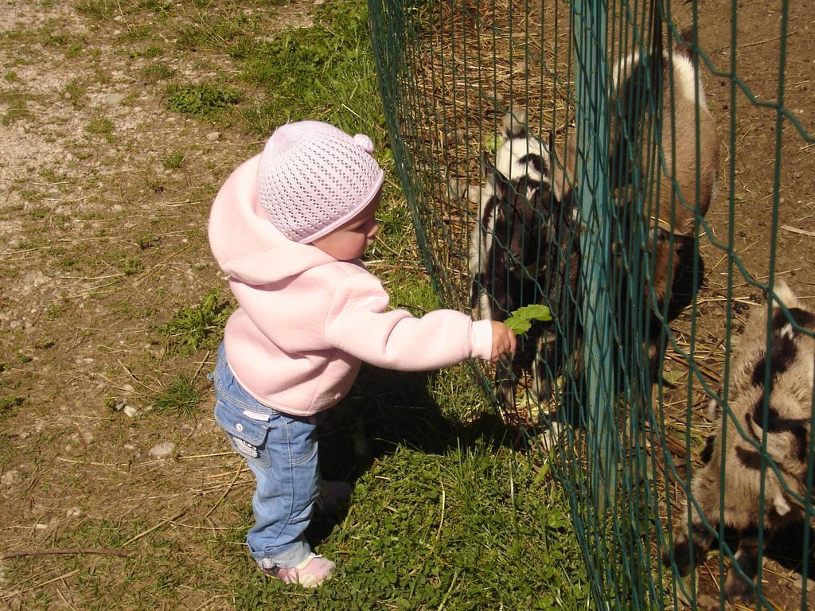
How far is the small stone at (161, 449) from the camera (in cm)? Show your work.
Endpoints: (149, 453), (175, 445)
Real span: about 12.7 cm
Span in the image = sqrt((175 - 149)^2 + (453 - 445)^2) = 27 px
Focal length: about 790 px
Distance from the camera = focal length * real span / span in the image = 790 * 12.7 / 27 = 371.6 cm
